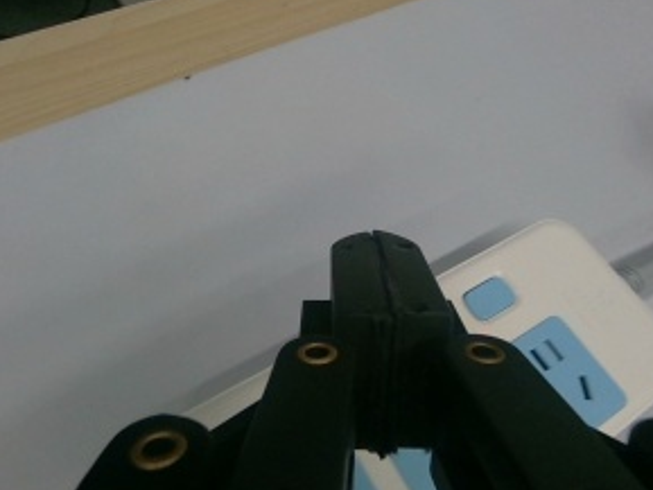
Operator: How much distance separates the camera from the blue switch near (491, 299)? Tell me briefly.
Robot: It's 0.17 m away.
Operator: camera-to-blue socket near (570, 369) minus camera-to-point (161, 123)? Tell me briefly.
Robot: Just about -0.07 m.
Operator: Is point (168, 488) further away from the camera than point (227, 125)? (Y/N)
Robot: N
